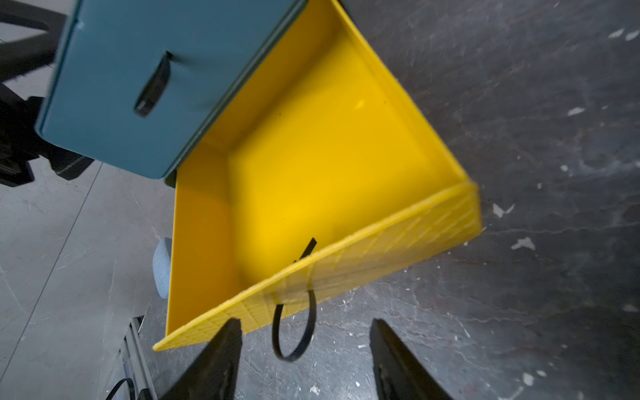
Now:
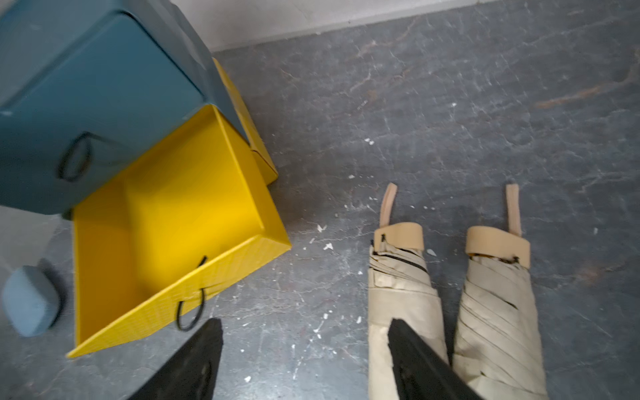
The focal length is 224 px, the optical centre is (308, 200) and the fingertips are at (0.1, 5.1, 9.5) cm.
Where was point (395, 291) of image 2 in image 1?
out of view
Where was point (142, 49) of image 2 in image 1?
out of view
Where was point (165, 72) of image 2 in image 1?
out of view
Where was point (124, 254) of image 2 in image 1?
[222, 230]
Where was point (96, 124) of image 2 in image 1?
[176, 38]
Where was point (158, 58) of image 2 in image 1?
out of view
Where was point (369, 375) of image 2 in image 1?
out of view
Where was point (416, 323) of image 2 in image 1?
out of view
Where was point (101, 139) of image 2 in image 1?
[182, 61]
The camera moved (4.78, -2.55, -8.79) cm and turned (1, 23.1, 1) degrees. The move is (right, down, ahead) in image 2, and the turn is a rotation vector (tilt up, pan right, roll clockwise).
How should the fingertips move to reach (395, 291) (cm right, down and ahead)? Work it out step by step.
Match in image 1: out of view, so can't triangulate
Estimated depth: about 20.2 cm
Right of the camera: about 7.9 cm
Down from the camera: about 7.6 cm
Offset = (right, down, depth) - fingertips = (7.9, 7.6, 20.2) - (0.1, 5.1, 9.5) = (7.8, 2.5, 10.7) cm
Between the fingers? no
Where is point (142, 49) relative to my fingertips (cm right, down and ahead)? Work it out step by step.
Match in image 1: out of view, so can't triangulate
Estimated depth: about 15.1 cm
Right of the camera: about -11.2 cm
Down from the camera: about -9.5 cm
Offset = (right, down, depth) - fingertips = (-11.2, -9.5, 15.1) - (0.1, 5.1, 9.5) = (-11.3, -14.6, 5.6) cm
Between the fingers? no
